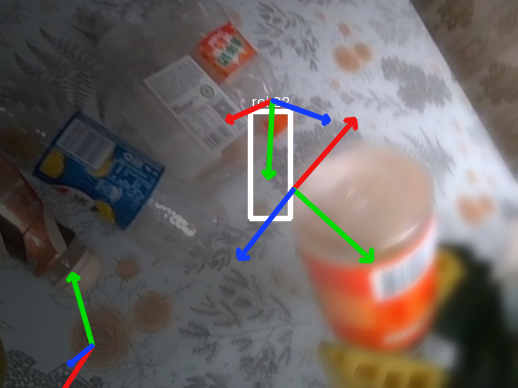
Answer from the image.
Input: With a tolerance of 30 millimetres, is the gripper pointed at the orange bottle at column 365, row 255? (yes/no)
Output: no
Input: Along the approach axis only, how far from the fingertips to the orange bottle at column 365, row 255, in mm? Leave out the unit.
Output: 96
